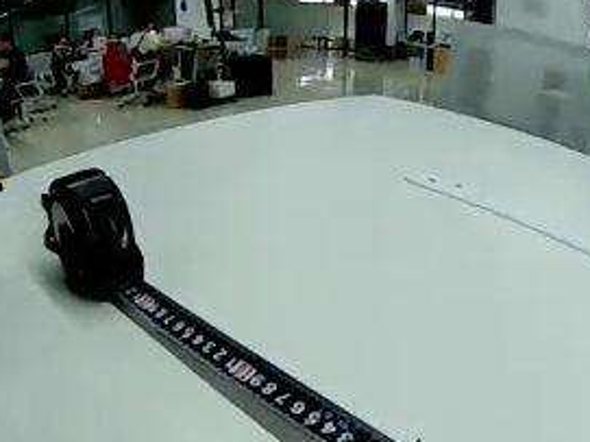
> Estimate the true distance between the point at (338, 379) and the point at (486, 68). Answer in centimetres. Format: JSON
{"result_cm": 112}
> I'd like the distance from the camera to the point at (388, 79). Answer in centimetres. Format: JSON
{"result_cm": 516}
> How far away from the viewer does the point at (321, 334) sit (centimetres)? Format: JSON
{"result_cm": 29}
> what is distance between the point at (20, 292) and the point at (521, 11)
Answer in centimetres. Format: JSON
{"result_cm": 574}
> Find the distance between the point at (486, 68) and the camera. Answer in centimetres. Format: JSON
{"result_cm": 112}
